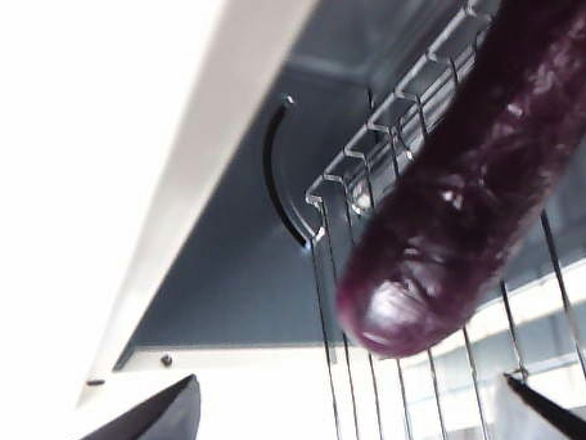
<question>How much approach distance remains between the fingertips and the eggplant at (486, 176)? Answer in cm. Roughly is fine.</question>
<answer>3</answer>
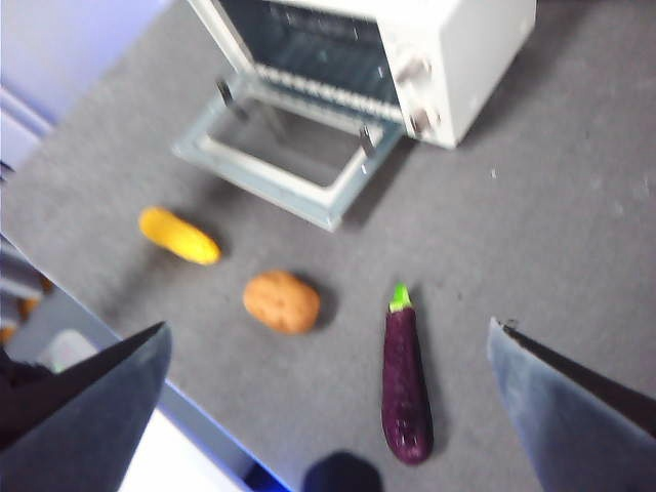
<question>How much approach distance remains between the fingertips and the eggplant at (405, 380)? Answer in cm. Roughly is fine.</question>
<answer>25</answer>
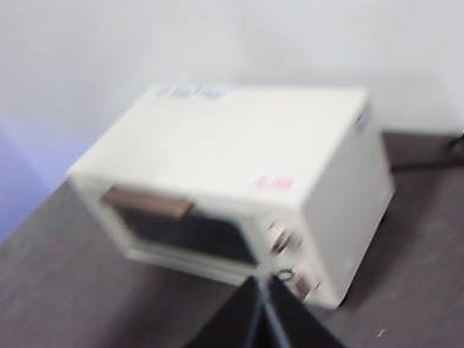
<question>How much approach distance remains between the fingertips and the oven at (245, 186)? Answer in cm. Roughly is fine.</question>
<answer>42</answer>
